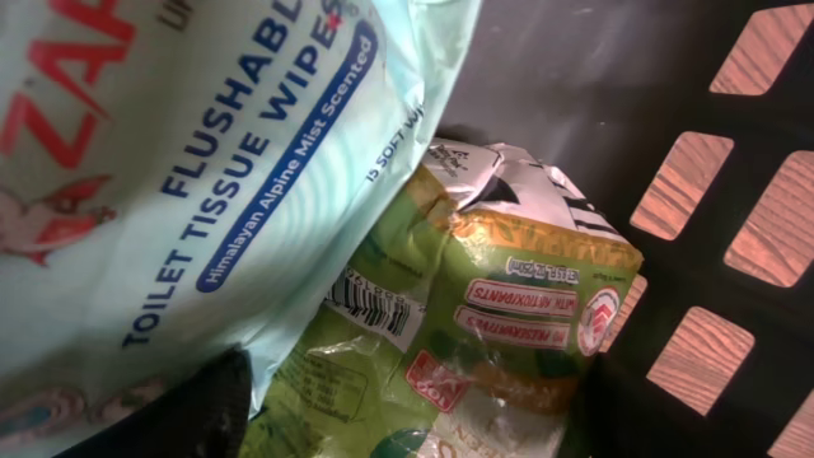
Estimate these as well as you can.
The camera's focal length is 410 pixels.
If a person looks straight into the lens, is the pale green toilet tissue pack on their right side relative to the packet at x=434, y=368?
yes

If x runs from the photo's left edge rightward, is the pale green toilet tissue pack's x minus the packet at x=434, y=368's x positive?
no

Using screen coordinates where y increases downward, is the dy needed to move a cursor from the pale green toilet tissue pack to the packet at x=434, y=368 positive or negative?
positive

